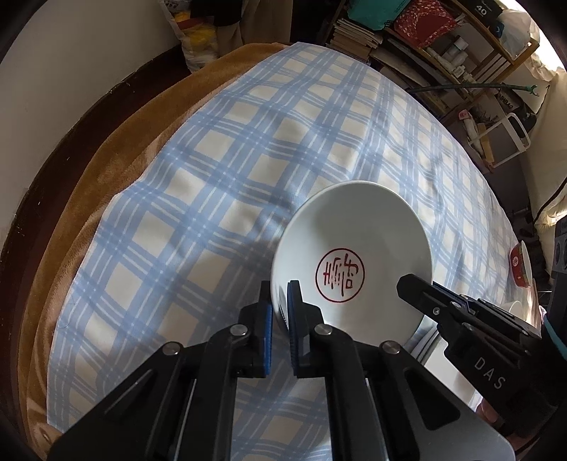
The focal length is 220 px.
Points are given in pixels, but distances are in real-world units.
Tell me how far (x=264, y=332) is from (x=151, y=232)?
0.417ft

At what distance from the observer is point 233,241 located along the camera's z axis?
0.539ft

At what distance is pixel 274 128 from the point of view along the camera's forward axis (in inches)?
7.86

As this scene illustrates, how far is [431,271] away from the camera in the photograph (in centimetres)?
12.3

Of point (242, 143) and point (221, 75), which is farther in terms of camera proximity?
point (221, 75)

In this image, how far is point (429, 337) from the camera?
157 millimetres

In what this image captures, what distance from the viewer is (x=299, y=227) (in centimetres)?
12.6

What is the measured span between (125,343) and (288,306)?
5.34 inches

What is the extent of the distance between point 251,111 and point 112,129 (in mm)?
762

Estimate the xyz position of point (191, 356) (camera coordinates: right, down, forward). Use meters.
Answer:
(-0.033, 0.047, 0.067)

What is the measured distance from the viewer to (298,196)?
0.593 feet

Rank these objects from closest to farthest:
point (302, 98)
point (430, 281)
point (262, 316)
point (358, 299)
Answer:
point (262, 316)
point (430, 281)
point (358, 299)
point (302, 98)

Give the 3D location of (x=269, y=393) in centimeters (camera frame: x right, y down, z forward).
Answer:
(-0.8, 12.1, 12.9)

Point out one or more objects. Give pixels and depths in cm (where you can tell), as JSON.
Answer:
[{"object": "blue-and-cream plaid cloth", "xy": [220, 198], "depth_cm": 17.3}, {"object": "brown plush blanket", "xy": [106, 198], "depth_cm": 16.1}, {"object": "red-patterned bowl", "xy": [521, 262]}, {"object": "white glazed ceramic bowl", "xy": [350, 262], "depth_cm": 15.6}]

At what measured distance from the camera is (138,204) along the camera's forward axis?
152 millimetres

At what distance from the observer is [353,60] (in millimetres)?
300

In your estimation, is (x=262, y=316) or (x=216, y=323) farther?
(x=216, y=323)

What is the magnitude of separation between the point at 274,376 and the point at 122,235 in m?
0.162
